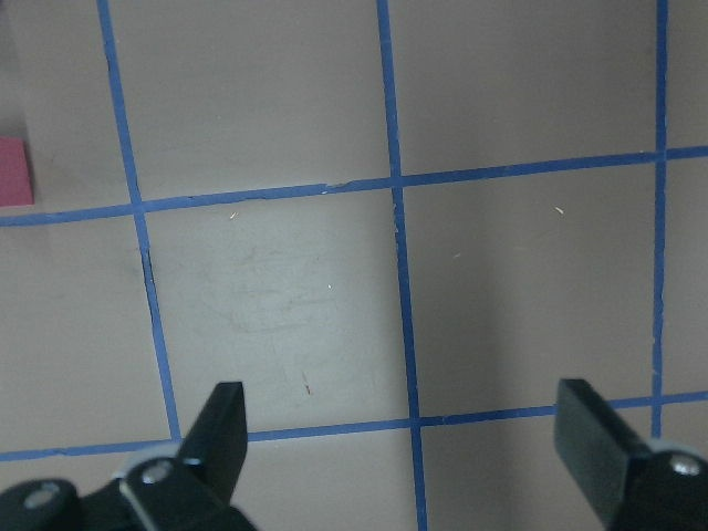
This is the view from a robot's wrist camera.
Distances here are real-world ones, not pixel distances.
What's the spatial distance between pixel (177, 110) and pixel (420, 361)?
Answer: about 0.325 m
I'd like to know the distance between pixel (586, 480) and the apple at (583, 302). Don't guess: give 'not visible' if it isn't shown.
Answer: not visible
